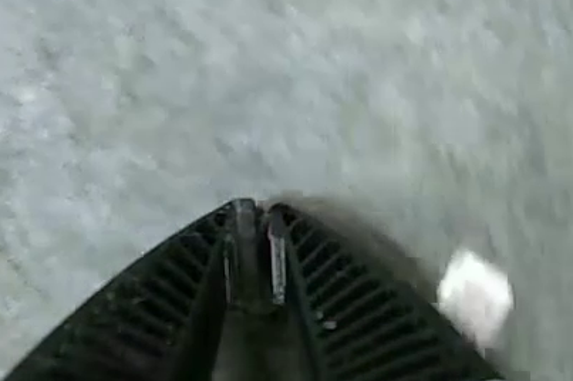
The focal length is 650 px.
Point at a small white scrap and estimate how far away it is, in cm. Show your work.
Pixel: (474, 300)
Edge pixels: (438, 284), (506, 315)
Size in pixels = sqrt((506 - 438)^2 + (315 - 284)^2) = 75 px
True size ≈ 1.8 cm
Distance from the camera = focal length * true size / size in pixels = 650 * 1.8 / 75 = 15.6 cm
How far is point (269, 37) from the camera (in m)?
0.147
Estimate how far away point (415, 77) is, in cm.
15.2
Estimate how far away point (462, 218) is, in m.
0.151
